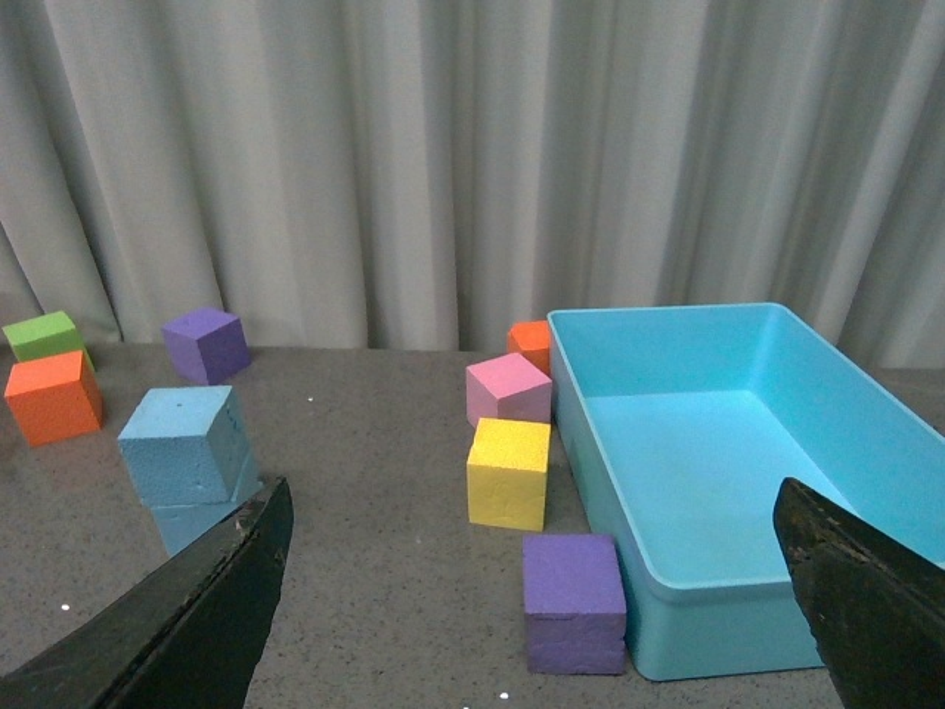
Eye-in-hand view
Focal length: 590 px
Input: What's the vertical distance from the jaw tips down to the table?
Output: 27.6 cm
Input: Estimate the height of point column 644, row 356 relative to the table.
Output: 4.6 cm
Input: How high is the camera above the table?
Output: 34.6 cm
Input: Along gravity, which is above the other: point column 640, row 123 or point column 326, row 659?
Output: point column 640, row 123
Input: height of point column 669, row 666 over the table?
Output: 1.8 cm
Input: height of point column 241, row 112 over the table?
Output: 26.8 cm
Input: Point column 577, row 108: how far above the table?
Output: 26.3 cm
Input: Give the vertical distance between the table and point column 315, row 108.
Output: 27.2 cm
